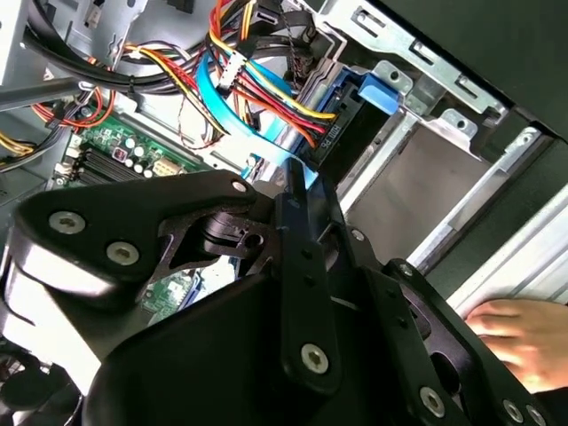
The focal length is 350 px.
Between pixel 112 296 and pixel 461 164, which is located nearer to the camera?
pixel 112 296

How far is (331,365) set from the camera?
0.07 metres

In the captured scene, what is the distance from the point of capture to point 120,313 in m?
0.07

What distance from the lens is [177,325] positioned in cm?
6.8

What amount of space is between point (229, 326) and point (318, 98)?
11.6 cm

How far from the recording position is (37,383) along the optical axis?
0.31 m

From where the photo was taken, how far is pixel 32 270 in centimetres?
6.5

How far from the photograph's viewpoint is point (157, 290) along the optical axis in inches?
14.78

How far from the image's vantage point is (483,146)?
0.14 metres

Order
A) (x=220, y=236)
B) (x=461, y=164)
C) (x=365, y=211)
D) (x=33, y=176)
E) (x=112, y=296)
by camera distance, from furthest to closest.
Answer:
(x=33, y=176) > (x=365, y=211) > (x=461, y=164) > (x=220, y=236) > (x=112, y=296)

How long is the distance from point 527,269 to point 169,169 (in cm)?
37.7

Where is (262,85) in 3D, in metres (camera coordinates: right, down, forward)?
(-0.009, -0.053, 0.147)

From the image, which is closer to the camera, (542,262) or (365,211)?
(365,211)

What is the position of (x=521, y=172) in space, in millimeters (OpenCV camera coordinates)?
(99, -16, 144)

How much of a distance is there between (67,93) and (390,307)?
27.1 cm

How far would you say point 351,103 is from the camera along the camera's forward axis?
154 mm

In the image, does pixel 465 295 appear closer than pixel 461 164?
No

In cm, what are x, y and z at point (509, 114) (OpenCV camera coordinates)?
(9.0, -3.8, 13.8)

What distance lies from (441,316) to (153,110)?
28.2 cm

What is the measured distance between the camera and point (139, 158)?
1.021ft

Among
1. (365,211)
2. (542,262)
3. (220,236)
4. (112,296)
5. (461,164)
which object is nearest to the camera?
(112,296)

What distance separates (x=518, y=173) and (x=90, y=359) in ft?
0.53

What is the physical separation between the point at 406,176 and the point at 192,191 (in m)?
0.21
